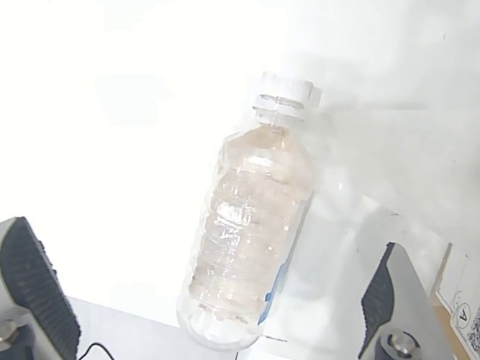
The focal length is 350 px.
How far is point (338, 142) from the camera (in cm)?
22.8
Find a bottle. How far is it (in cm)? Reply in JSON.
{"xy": [264, 174], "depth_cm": 19.6}
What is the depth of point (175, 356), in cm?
117.7
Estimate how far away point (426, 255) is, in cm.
23.9
